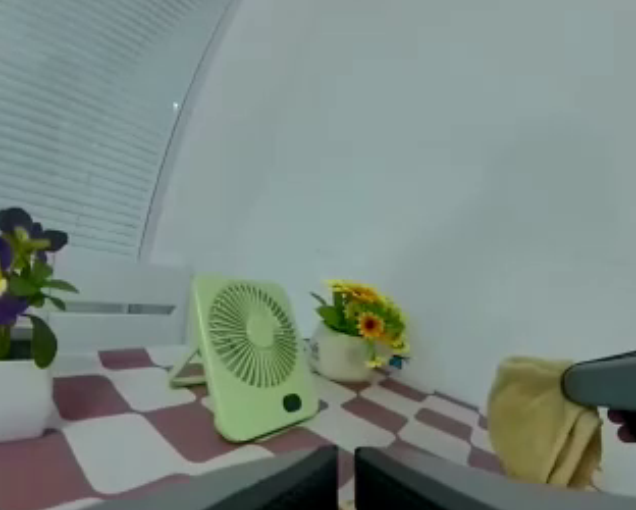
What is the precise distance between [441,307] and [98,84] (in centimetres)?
84.3

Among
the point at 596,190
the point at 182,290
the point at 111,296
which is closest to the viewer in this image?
the point at 596,190

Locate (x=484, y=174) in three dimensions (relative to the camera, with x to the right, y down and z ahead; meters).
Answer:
(0.311, -0.162, 0.536)

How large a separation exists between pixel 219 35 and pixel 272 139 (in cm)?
32.6

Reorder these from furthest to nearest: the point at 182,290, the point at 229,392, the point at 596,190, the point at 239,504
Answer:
1. the point at 182,290
2. the point at 596,190
3. the point at 229,392
4. the point at 239,504

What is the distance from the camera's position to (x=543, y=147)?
0.477m

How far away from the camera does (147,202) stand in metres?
0.706

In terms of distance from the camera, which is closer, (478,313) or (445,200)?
(478,313)

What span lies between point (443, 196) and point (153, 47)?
2.406 feet

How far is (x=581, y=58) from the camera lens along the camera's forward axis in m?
0.448

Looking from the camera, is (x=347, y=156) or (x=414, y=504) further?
(x=347, y=156)

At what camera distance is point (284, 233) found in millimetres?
814

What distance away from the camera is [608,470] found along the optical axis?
0.305 meters

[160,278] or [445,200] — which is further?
[160,278]

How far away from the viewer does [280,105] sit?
3.029 ft

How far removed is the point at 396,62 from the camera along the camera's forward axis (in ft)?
2.326

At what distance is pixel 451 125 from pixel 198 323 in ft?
1.987

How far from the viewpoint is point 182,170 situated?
0.747 m

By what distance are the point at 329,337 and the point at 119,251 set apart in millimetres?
545

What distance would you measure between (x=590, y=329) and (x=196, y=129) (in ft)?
3.078

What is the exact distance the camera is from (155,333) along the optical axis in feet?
2.356

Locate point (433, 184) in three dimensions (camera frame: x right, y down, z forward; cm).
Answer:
(22.9, -14.7, 59.6)

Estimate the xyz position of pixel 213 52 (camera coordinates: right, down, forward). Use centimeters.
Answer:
(-27.8, -53.1, 73.7)
